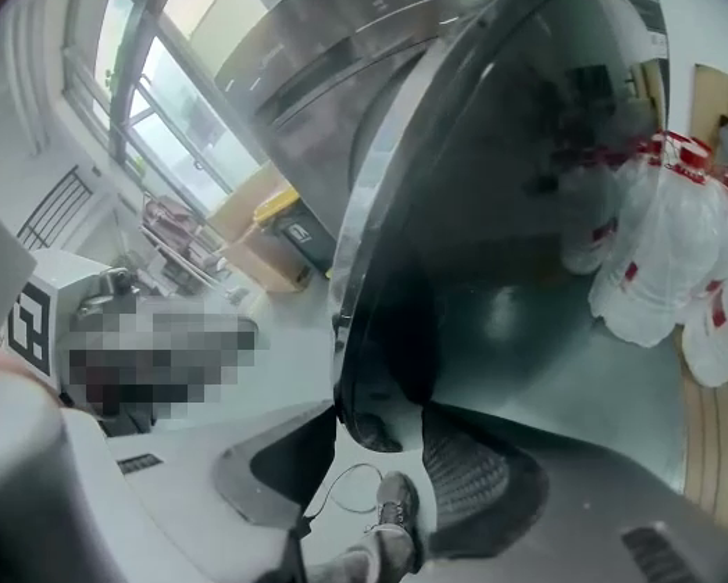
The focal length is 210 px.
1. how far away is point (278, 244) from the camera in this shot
About 1177 millimetres.
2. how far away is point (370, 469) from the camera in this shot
About 523 millimetres.
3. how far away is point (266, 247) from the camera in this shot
About 1127 millimetres.
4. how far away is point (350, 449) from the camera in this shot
About 596 millimetres.
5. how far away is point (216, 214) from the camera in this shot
About 1054 millimetres.
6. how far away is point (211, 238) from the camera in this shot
About 2825 millimetres.
